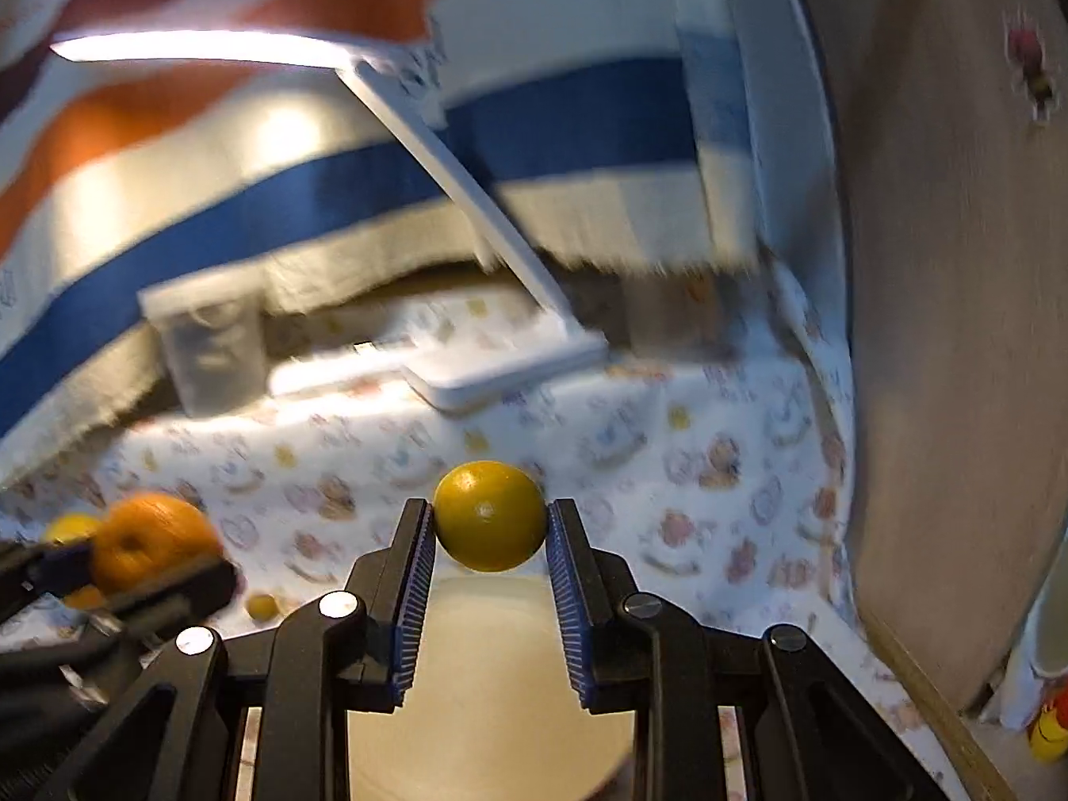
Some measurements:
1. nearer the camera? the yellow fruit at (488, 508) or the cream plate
the yellow fruit
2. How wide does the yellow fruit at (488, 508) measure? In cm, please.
2.8 cm
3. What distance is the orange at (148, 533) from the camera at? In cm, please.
11.6 cm
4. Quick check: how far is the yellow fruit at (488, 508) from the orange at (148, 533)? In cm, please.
10.4 cm
